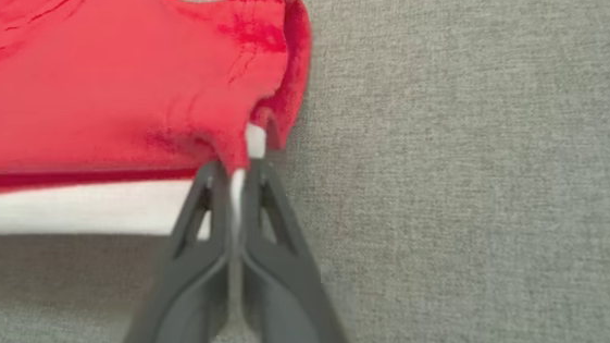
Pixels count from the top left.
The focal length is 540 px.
[request] For this image, determine the depth of pixel x=189, y=255.
Options: 81 millimetres | 150 millimetres | 24 millimetres | 44 millimetres
[reply] 81 millimetres
[request] In this photo, does pixel x=16, y=46 lie less than 560 millimetres from the point the shot was taken from?
Options: Yes | No
[reply] Yes
[request] Pixel x=571, y=342 or pixel x=47, y=12, which one's closer?
Options: pixel x=571, y=342 | pixel x=47, y=12
[reply] pixel x=571, y=342
[request] Range to pixel x=586, y=307?
Options: 150 millimetres | 228 millimetres
[reply] 150 millimetres
[request] I need to know which of pixel x=510, y=217 and pixel x=360, y=78 is farther from the camera.
Options: pixel x=360, y=78 | pixel x=510, y=217
[reply] pixel x=360, y=78
